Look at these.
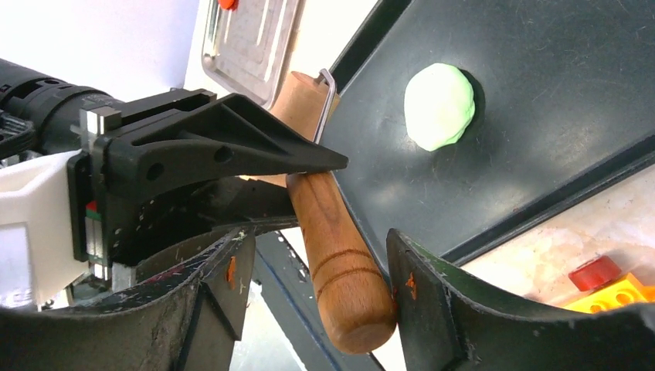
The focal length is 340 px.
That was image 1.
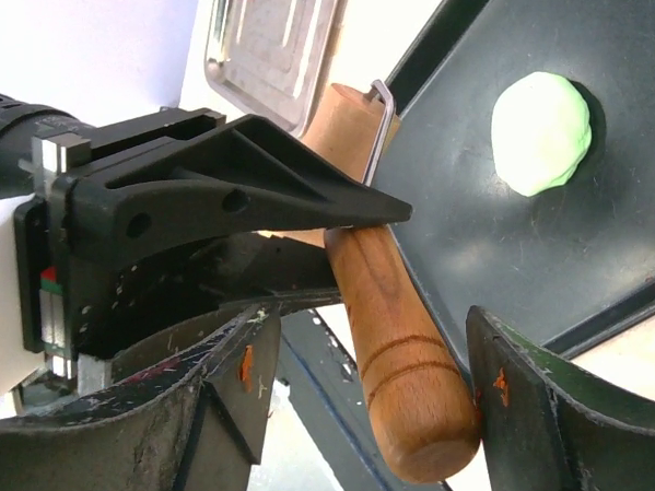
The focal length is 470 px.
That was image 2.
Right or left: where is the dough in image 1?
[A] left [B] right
B
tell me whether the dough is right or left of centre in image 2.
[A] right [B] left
A
